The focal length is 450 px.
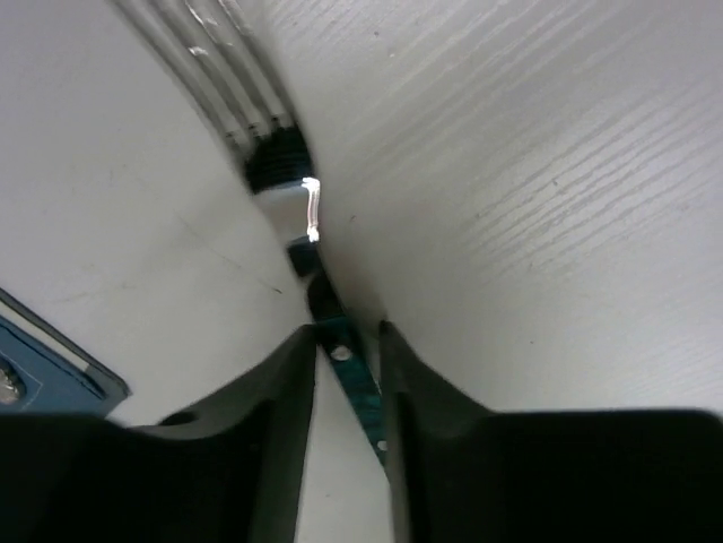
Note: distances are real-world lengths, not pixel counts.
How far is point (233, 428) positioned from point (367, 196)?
0.268 ft

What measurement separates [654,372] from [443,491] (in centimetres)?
13.5

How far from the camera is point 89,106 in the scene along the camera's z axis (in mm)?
127

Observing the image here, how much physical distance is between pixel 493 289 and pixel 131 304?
127mm

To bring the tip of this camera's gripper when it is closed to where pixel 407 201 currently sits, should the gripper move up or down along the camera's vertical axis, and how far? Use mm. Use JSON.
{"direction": "up", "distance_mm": 40}

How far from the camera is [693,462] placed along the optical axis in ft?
0.10

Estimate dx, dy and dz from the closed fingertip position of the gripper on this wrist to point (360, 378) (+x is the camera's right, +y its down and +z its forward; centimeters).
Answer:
(0.4, 1.6, 0.1)

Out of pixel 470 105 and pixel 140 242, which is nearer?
pixel 470 105

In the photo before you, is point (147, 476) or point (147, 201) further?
point (147, 201)

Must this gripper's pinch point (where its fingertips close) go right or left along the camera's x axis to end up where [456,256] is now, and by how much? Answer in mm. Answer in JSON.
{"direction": "right", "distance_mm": 34}

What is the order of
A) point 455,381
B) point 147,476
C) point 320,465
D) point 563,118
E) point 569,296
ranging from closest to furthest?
point 147,476 → point 563,118 → point 569,296 → point 455,381 → point 320,465

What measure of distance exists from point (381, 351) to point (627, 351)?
0.08 m

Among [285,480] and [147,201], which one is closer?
[285,480]

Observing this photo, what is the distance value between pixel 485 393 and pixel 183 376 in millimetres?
116

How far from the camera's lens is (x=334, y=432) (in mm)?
182

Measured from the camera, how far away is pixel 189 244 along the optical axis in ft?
0.48

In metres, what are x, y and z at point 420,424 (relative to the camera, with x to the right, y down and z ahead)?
(0.009, 0.023, 0.068)

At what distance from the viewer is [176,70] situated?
120 mm

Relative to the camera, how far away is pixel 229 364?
0.556 feet

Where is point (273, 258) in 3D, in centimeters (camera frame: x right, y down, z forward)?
(-2.9, -0.5, 14.5)

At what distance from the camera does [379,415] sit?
15.9 centimetres

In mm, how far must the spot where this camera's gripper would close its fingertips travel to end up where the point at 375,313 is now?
11

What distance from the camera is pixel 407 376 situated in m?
0.10

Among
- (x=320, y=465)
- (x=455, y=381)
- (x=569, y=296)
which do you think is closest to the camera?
(x=569, y=296)

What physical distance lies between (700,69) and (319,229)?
0.348 ft

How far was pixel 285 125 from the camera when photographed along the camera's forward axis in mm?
123

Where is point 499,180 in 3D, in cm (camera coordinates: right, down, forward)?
(3.8, -2.6, 12.5)
